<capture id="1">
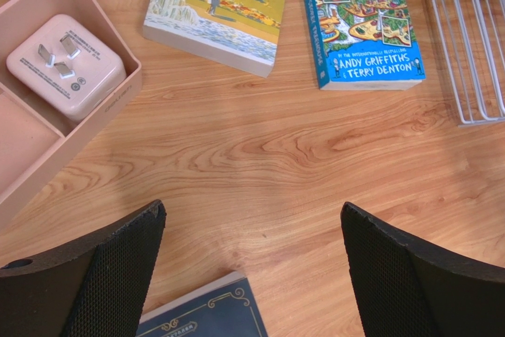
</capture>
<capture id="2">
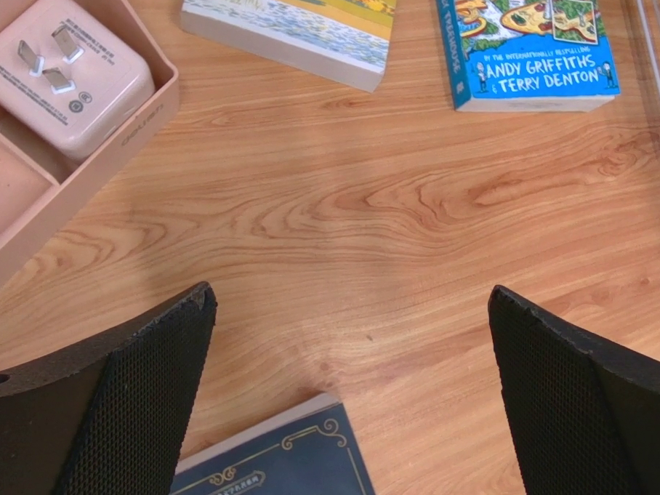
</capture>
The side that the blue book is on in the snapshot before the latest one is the right.
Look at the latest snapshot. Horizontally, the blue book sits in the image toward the right.
